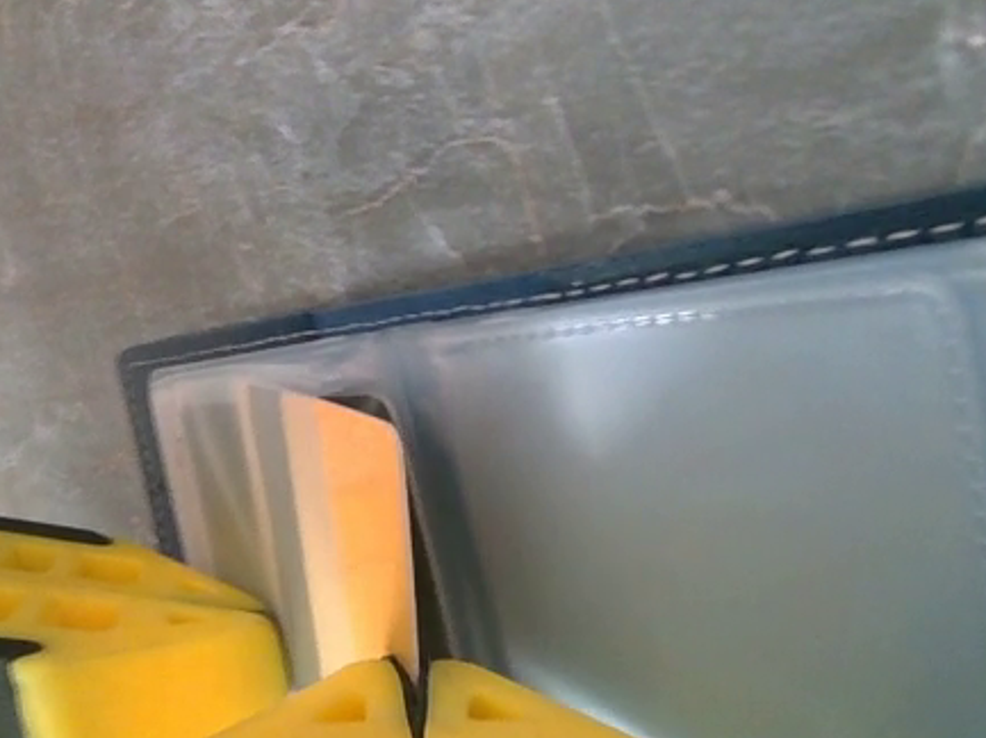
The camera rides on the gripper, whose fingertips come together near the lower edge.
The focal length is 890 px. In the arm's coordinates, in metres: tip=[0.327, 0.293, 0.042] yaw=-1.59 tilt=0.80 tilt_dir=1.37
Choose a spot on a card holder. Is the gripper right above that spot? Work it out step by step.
Card holder: at (786, 506)
Spot straight below the gripper: (551, 625)
Gap right in the image ≈ 0.026 m
Gap up in the image ≈ 0.024 m
Image right, in the arm's axes = (cos(yaw), sin(yaw)) = (cos(-1.59), sin(-1.59)) = (-0.019, -1.000)
Image up, in the arm's axes = (-sin(yaw), cos(yaw)) = (1.000, -0.019)
Move = gap right · image right + gap up · image up = 0.026 · (-0.019, -1.000) + 0.024 · (1.000, -0.019) = (0.024, -0.026) m
Goal = tip + move = (0.327, 0.293) + (0.024, -0.026) = (0.351, 0.267) m
Length of the move = √(0.024² + (-0.026)²) = 0.035 m
Lined up (within 0.02 m)? 0.035 ≥ 0.02, so no
